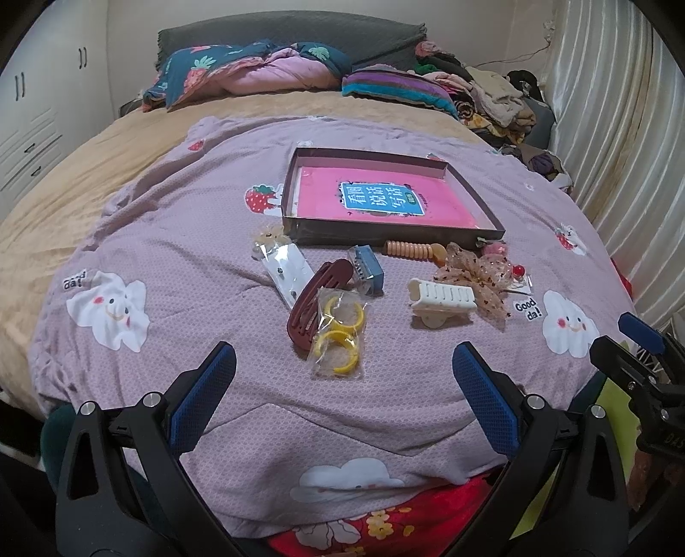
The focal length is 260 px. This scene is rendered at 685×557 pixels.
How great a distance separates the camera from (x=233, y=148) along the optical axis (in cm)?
47.6

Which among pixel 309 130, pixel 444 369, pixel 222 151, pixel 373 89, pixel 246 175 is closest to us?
pixel 444 369

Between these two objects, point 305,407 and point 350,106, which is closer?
point 305,407

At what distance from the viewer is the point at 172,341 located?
204mm

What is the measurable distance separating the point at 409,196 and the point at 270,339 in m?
0.31

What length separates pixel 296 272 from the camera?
262mm

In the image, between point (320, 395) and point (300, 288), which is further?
point (300, 288)

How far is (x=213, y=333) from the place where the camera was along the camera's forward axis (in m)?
0.22

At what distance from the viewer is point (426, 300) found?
0.23m

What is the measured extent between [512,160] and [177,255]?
94.3cm

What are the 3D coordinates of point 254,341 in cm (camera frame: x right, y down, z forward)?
(-7.6, 6.0, 21.7)

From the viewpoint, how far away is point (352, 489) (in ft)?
0.58

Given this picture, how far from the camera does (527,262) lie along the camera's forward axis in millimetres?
332

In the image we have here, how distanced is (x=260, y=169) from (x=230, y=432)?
0.40 m

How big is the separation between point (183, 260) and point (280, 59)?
1.32 metres

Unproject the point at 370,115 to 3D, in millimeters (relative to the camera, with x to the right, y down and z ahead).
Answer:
(101, -555, 806)

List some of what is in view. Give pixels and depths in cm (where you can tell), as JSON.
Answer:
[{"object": "bagged yellow hoops", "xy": [340, 334]}, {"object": "coiled tan hair tie", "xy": [407, 250]}, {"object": "shallow box", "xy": [296, 193]}, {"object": "sheer bow", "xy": [475, 279], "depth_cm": 28.0}, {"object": "pink booklet", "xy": [377, 201], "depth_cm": 38.6}]

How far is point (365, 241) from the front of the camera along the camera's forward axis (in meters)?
0.31
